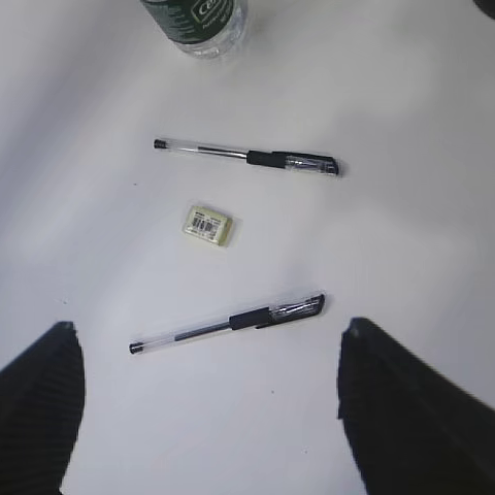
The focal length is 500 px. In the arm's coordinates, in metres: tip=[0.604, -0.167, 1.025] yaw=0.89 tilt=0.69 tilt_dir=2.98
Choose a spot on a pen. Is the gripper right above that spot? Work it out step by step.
Pen: at (266, 317)
Going straight down, the gripper lands at: (335, 316)
Error right in the picture ≈ -0.045 m
Error up in the picture ≈ 0.001 m
Picture right, in the arm's axes = (cos(yaw), sin(yaw)) = (cos(0.89), sin(0.89)) = (0.629, 0.777)
Picture up, in the arm's axes = (-sin(yaw), cos(yaw)) = (-0.777, 0.629)
Move = error right · picture right + error up · picture up = -0.045 · (0.629, 0.777) + 0.001 · (-0.777, 0.629) = (-0.029, -0.034) m
Target = tip + move = (0.604, -0.167) + (-0.029, -0.034) = (0.575, -0.201) m
Distance to move = √((-0.029)² + (-0.034)²) = 0.045 m
Lined up (within 0.02 m)? 0.045 ≥ 0.02, so no
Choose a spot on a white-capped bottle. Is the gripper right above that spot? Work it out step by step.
White-capped bottle: at (204, 28)
Going straight down, the gripper lands at: (335, 316)
Error right in the picture ≈ -0.079 m
Error up in the picture ≈ 0.209 m
Picture right, in the arm's axes = (cos(yaw), sin(yaw)) = (cos(0.89), sin(0.89)) = (0.629, 0.777)
Picture up, in the arm's axes = (-sin(yaw), cos(yaw)) = (-0.777, 0.629)
Move = error right · picture right + error up · picture up = -0.079 · (0.629, 0.777) + 0.209 · (-0.777, 0.629) = (-0.212, 0.070) m
Target = tip + move = (0.604, -0.167) + (-0.212, 0.070) = (0.392, -0.097) m
Distance to move = √((-0.212)² + 0.070²) = 0.223 m
Lined up (within 0.02 m)? 0.223 ≥ 0.02, so no
